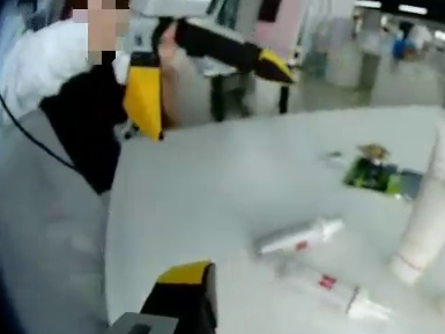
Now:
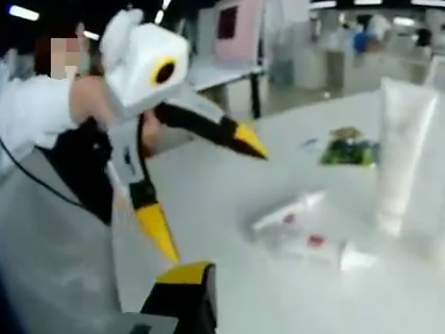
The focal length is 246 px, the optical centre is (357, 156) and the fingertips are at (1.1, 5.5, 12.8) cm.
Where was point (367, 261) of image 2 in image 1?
[379, 312]
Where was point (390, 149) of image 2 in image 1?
[430, 200]
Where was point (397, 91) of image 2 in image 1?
out of view
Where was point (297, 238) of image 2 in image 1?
[308, 271]
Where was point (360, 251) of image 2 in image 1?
[373, 300]
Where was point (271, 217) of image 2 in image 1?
[282, 242]
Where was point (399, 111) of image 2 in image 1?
out of view
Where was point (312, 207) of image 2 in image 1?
[328, 237]
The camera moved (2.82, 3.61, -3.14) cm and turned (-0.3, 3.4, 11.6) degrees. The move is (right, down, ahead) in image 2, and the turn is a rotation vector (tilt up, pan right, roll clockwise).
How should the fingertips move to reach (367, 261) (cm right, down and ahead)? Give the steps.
Match in image 1: (379, 312)
Lens distortion: too large to triangulate
Depth: about 24.1 cm
Right of the camera: about 1.1 cm
Down from the camera: about 10.9 cm
Offset = (right, down, depth) - fingertips = (1.1, 10.9, 24.1) - (1.1, 5.5, 12.8) = (0.0, 5.4, 11.3) cm
Is that point where the fingertips would close? no
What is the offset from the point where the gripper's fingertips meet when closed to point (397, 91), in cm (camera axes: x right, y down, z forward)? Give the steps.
Match in image 1: out of view, so can't triangulate
Depth: about 23.5 cm
Right of the camera: about 3.9 cm
Down from the camera: about -6.4 cm
Offset = (right, down, depth) - fingertips = (3.9, -6.4, 23.5) - (1.1, 5.5, 12.8) = (2.8, -11.9, 10.7) cm
Is that point where the fingertips would close? no
